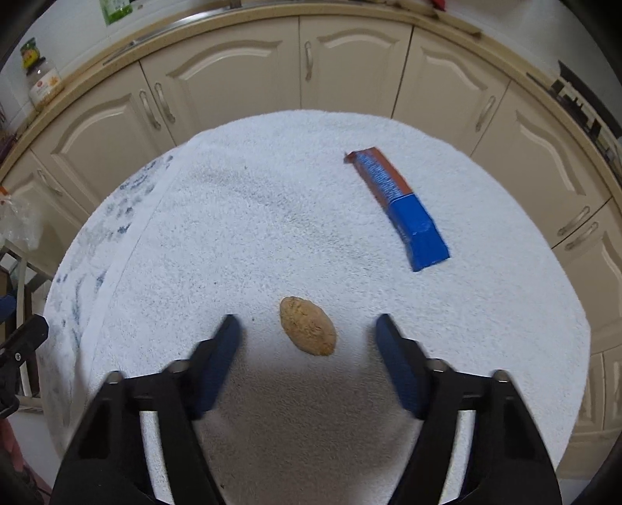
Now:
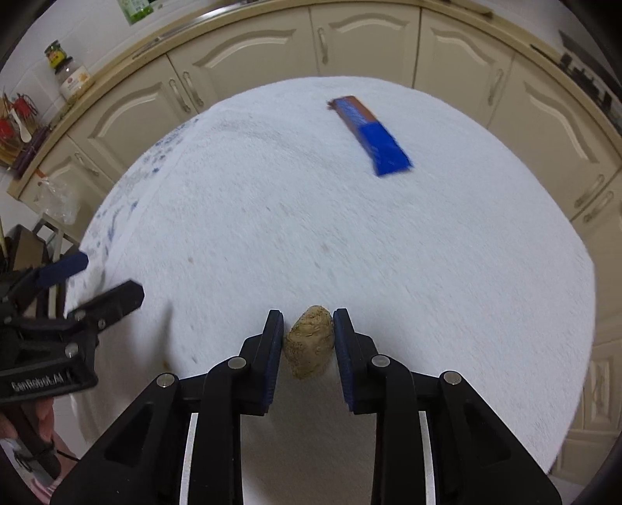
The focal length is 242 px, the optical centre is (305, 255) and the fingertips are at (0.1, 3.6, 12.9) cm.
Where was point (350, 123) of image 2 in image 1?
[375, 189]
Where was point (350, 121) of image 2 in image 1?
[377, 188]
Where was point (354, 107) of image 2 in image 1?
[382, 167]
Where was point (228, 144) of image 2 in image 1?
[216, 206]
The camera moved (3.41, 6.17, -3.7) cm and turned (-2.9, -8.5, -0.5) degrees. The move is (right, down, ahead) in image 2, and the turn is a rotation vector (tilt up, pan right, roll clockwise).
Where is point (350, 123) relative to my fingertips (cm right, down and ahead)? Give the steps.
Same point in image 1: (375, 189)
Lens distortion: significant, but it mostly cancels in the depth
With the camera's turn undone = (375, 189) rotated by (2.9, 8.5, 0.5) degrees = (418, 172)
Disparity in x = 418 − 350 = 68 px
Pixels from centre = 418 − 305 = 113 px
Depth = (focal length × move right − pixels from centre × move ahead) ÷ disparity = (242 × 3.41 − 113 × (-3.7)) ÷ 68 = (825.22 − (-418.1)) ÷ 68 = 1243.32 ÷ 68 = 18.3 cm
Right of the camera ≈ 3.8 cm
Down from the camera ≈ -11.4 cm
Offset = (right, down, depth) − fingertips = (3.8, -11.4, 18.3) − (0.1, 3.6, 12.9) = (3.7, -15.0, 5.4) cm
Between the fingers? no
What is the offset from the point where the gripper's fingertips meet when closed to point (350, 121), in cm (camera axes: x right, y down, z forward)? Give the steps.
Same point in image 1: (377, 188)
Lens distortion: significant, but it mostly cancels in the depth
With the camera's turn undone = (377, 188) rotated by (2.9, 8.5, 0.5) degrees = (420, 171)
Disparity in x = 420 − 350 = 70 px
Pixels from centre = 420 − 305 = 115 px
Depth = (focal length × move right − pixels from centre × move ahead) ÷ disparity = (242 × 3.41 − 115 × (-3.7)) ÷ 70 = (825.22 − (-425.5)) ÷ 70 = 1250.72 ÷ 70 = 17.9 cm
Right of the camera ≈ 3.8 cm
Down from the camera ≈ -11.3 cm
Offset = (right, down, depth) − fingertips = (3.8, -11.3, 17.9) − (0.1, 3.6, 12.9) = (3.7, -14.9, 5.0) cm
Between the fingers? no
